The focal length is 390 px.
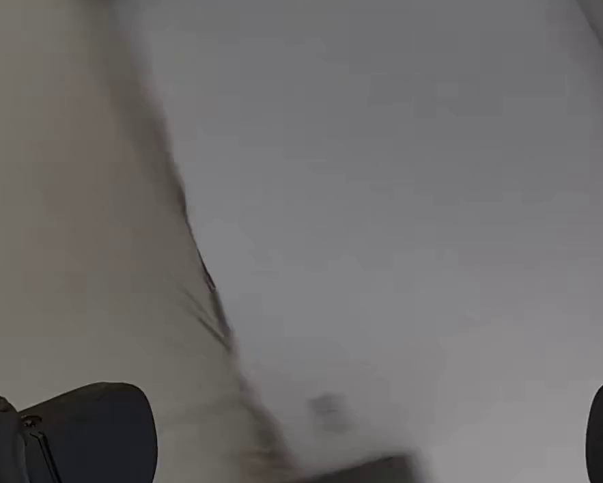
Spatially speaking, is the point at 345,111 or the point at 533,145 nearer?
the point at 533,145

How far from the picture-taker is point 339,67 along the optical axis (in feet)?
3.340

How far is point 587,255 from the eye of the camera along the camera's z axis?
83.5 cm

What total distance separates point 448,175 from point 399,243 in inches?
9.03

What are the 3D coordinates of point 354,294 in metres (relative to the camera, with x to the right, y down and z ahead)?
(0.150, 0.154, 1.104)

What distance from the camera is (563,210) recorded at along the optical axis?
0.848 meters

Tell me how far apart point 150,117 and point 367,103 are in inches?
27.44

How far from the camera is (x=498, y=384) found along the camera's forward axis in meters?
0.985

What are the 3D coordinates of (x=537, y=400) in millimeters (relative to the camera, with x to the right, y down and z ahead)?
(664, 487, 935)

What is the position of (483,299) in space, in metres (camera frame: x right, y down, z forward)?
(0.492, 0.168, 0.975)

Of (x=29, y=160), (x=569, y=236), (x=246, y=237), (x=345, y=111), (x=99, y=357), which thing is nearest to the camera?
(x=29, y=160)

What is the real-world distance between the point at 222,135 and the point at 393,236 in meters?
0.600

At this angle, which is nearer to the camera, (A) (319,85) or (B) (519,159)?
(B) (519,159)

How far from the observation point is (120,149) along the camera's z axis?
947 millimetres

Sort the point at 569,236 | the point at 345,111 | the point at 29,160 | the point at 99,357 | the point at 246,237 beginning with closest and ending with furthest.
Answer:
the point at 29,160 → the point at 99,357 → the point at 569,236 → the point at 345,111 → the point at 246,237

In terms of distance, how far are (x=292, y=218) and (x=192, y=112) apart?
0.479 meters

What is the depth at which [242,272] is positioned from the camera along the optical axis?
3.987ft

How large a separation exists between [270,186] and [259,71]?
350 millimetres

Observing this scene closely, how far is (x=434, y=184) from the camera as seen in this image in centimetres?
97.9

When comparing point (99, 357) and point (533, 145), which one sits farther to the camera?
point (533, 145)

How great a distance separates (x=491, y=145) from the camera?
90.1 cm

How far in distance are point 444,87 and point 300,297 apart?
731 millimetres

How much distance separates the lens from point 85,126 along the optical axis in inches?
30.80
